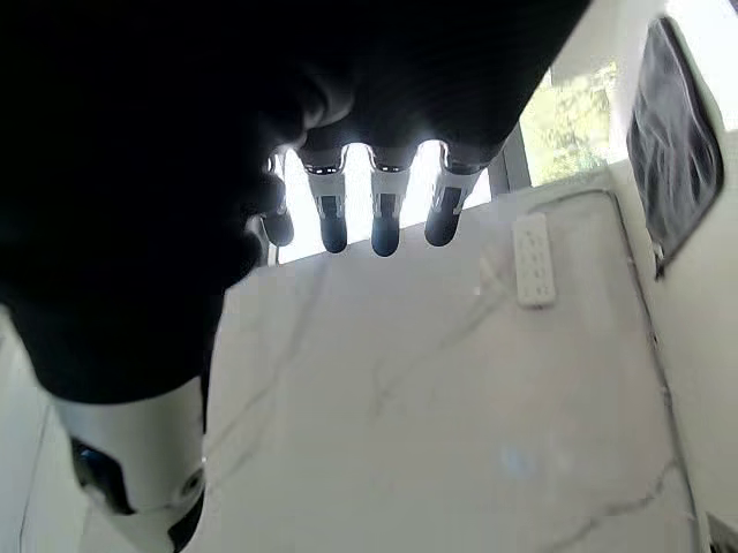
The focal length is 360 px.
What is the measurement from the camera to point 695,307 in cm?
44.1

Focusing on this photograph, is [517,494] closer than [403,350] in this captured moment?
Yes

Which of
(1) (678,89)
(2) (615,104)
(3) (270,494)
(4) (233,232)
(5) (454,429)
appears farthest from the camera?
(3) (270,494)

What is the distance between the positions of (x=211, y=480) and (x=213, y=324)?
1303mm

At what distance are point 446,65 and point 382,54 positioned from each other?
0.040 feet

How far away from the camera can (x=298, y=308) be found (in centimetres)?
114.7

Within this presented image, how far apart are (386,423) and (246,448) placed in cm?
48.3

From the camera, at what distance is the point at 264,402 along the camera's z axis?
1.12m

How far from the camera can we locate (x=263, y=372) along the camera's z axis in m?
1.16

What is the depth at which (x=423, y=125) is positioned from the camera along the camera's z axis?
7.7 centimetres

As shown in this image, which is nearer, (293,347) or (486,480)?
(486,480)

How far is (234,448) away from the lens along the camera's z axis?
1139mm

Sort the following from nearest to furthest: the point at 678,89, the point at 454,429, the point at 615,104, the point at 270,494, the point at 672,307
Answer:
the point at 678,89, the point at 672,307, the point at 615,104, the point at 454,429, the point at 270,494

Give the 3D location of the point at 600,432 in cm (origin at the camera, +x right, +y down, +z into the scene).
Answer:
(47.7, 26.7, 70.8)

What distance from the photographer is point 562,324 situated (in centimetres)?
78.0

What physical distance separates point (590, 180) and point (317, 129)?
93.1 cm

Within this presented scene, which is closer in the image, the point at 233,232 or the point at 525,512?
the point at 233,232

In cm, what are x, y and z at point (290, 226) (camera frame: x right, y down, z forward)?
(-2.7, -2.9, 15.3)

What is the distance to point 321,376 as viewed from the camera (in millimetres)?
1045

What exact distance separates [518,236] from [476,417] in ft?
1.40

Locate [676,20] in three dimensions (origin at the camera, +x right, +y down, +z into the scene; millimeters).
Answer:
(320, -273, 353)

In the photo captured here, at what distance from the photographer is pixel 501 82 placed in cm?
6.8

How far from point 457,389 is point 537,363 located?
18.4 centimetres
